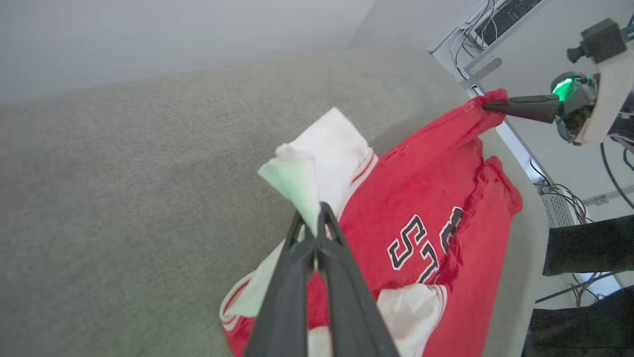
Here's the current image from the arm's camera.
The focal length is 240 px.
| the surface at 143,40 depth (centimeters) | 30.5 |
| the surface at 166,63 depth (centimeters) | 35.0 |
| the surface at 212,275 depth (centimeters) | 16.9 |
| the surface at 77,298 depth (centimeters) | 13.6 |
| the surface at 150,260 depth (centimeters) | 15.9 |
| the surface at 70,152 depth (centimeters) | 17.1 |
